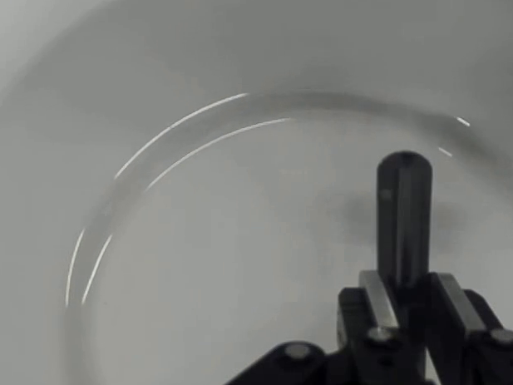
Prompt: Quick one: is the fork seen at column 405, row 204 under 2.7 centimetres wide?
Response: Yes.

Prompt: What's the physical length of the fork seen at column 405, row 204? Roughly is fine. Say it as you would aloud.
Response: Four centimetres.

Prompt: What distance separates the fork seen at column 405, row 204 from the camera? Roughly is fine. Say it as you would aloud.
Response: Sixteen centimetres.

